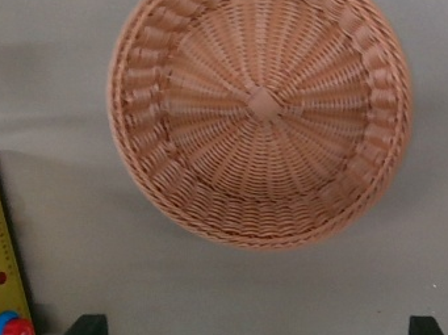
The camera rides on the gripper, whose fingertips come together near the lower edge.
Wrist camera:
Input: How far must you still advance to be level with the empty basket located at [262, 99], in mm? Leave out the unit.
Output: 382
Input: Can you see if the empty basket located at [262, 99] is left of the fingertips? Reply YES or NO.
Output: YES.
